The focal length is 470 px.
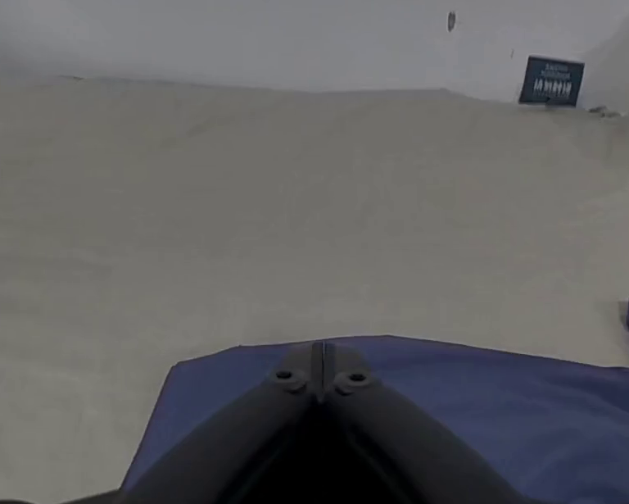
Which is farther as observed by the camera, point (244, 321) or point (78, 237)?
point (78, 237)

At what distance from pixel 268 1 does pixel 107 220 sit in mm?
642

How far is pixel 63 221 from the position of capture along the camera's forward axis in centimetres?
51.0

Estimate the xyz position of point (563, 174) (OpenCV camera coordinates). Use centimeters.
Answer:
(42.5, -11.7, 71.4)

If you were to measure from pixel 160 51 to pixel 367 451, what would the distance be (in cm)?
105.8

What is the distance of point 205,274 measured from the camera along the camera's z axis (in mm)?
476

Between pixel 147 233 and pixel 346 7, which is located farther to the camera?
pixel 346 7

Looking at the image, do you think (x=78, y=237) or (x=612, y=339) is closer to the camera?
(x=612, y=339)

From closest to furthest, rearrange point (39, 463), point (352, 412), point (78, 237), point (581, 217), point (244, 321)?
point (352, 412) < point (39, 463) < point (244, 321) < point (78, 237) < point (581, 217)

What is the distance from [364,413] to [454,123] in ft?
2.827

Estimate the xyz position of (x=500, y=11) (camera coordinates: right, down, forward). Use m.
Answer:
(0.436, -0.539, 0.915)

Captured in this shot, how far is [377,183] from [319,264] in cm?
20.0

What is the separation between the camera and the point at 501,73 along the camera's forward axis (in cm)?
101.0

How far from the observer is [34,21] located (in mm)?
884

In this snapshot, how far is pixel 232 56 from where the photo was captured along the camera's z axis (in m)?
0.965

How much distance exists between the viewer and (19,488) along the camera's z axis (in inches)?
10.87

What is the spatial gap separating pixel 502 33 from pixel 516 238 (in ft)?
2.124

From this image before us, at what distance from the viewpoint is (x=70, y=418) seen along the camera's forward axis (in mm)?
329

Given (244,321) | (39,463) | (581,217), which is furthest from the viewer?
(581,217)

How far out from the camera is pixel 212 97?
868 millimetres

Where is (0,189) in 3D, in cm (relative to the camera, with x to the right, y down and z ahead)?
(-42.7, -6.3, 53.8)

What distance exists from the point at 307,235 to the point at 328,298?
0.102 metres

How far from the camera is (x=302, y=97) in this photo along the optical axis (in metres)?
0.911
